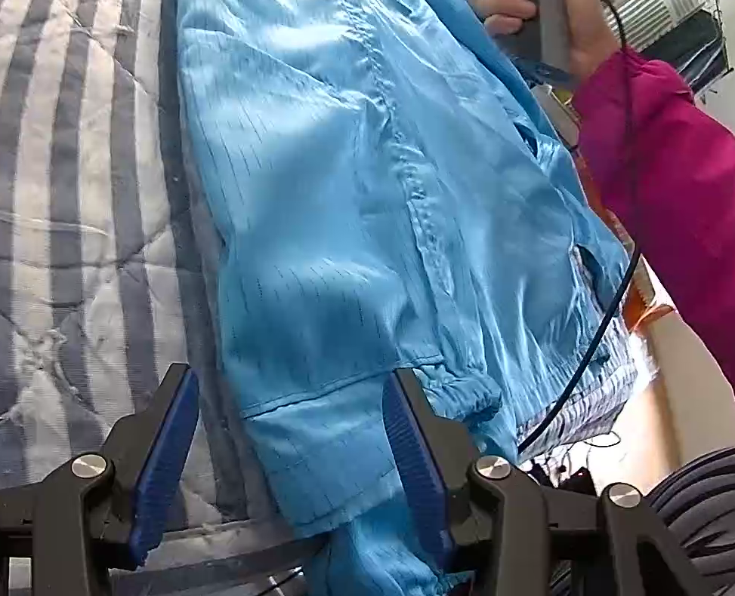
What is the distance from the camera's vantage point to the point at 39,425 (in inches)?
4.08

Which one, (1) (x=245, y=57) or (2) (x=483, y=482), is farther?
(1) (x=245, y=57)

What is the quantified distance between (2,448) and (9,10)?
0.588 feet

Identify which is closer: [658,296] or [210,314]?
[210,314]

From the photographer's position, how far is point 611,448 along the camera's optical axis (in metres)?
1.531

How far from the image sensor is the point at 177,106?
0.183 m

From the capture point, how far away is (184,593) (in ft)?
0.402

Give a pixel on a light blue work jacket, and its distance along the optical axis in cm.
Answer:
(362, 176), 24.5 cm

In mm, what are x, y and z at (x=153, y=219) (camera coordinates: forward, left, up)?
(157, 79, 29)

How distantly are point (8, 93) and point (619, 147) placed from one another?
0.329 meters

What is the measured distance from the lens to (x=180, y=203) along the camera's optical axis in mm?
168

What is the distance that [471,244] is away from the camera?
1.036 feet

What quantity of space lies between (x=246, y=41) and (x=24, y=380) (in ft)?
0.645

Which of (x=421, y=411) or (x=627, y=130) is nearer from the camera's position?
(x=421, y=411)

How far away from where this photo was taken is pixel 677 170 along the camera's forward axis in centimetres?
23.8

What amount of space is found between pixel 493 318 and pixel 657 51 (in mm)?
2666

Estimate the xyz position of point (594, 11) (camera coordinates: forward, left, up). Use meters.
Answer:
(0.230, -0.157, 0.176)

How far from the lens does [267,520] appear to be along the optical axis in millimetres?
152
